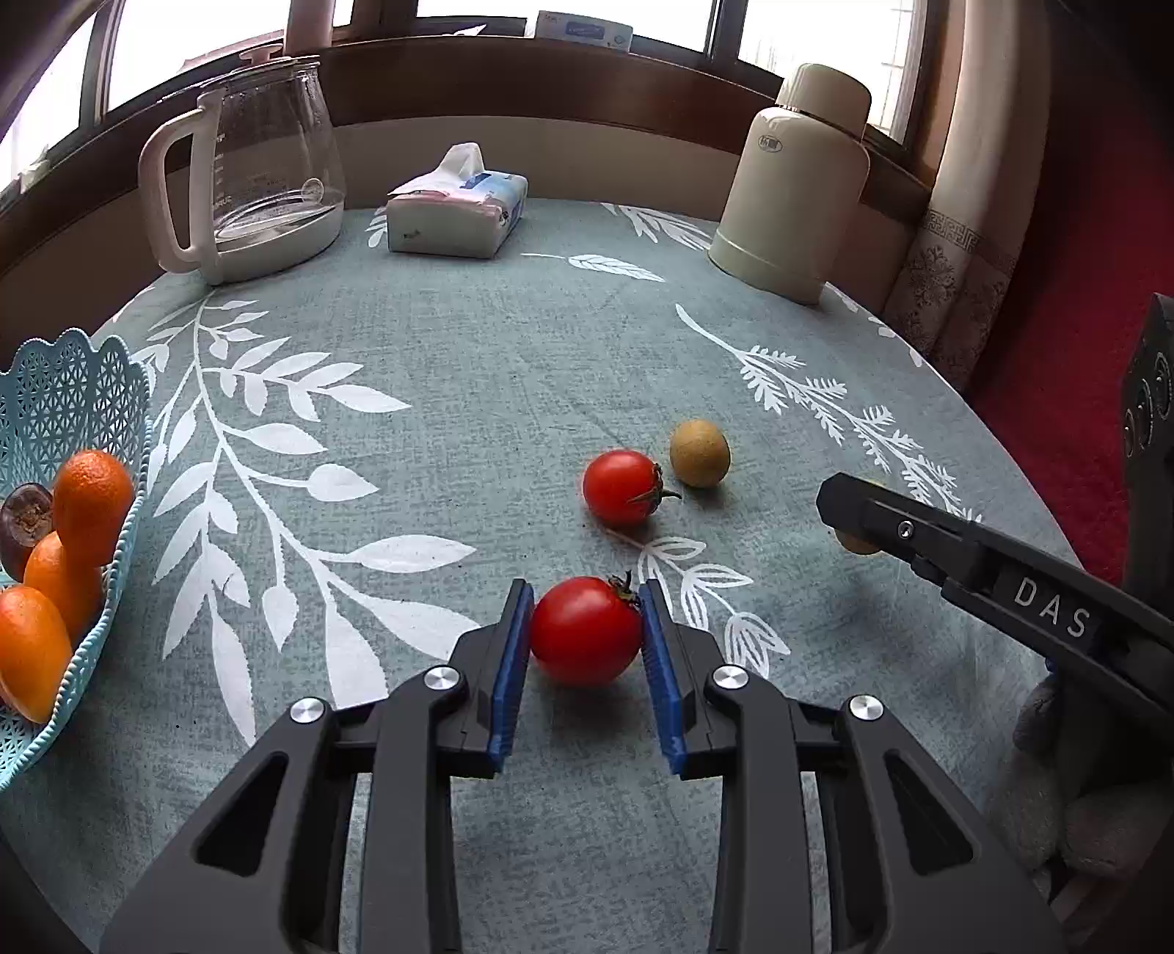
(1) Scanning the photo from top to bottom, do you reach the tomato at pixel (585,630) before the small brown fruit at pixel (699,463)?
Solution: No.
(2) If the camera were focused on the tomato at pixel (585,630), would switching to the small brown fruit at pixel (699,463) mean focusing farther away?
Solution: Yes.
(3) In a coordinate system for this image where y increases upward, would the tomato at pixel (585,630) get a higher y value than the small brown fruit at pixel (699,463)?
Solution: No.
